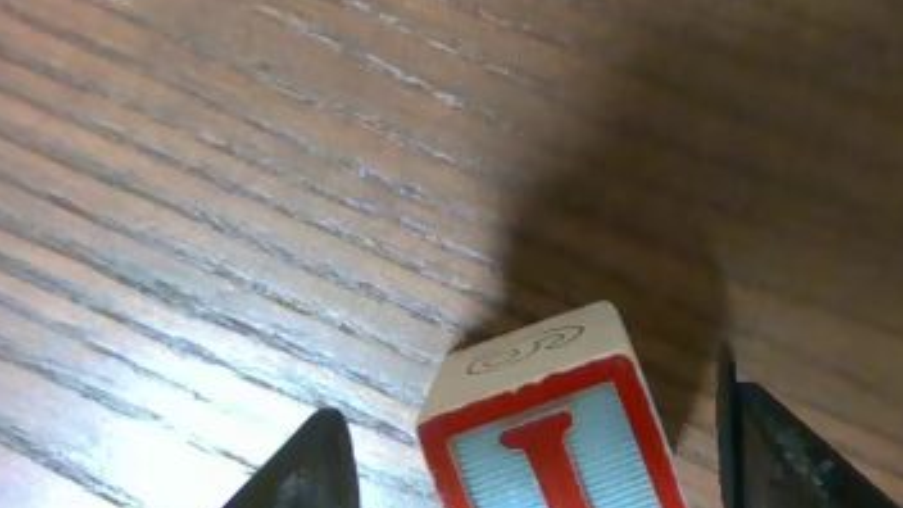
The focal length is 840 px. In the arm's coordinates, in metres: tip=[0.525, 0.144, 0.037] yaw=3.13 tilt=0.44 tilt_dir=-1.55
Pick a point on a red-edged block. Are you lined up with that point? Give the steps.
Red-edged block: pixel (542, 440)
Spot straight below the gripper: (514, 451)
Error right in the image ≈ 0.004 m
Error up in the image ≈ 0.001 m
Image right, in the arm's axes = (cos(yaw), sin(yaw)) = (cos(3.13), sin(3.13)) = (-1.000, 0.012)
Image up, in the arm's axes = (-sin(yaw), cos(yaw)) = (-0.012, -1.000)
Move = error right × image right + error up × image up = 0.004 × (-1.000, 0.012) + 0.001 × (-0.012, -1.000) = (-0.004, -0.001) m
Goal = tip + move = (0.525, 0.144) + (-0.004, -0.001) = (0.521, 0.143) m
Distance to move = √((-0.004)² + (-0.001)²) = 0.004 m
Lined up (within 0.02 m)? 0.004 < 0.02, so yes
